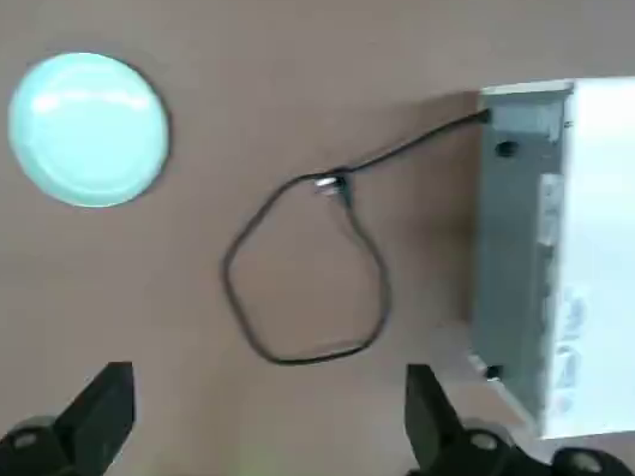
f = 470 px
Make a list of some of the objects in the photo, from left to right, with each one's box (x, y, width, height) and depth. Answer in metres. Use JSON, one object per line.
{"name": "light turquoise round lid", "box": [8, 53, 161, 154], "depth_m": 0.568}
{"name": "black cable", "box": [221, 109, 269, 258], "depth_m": 0.603}

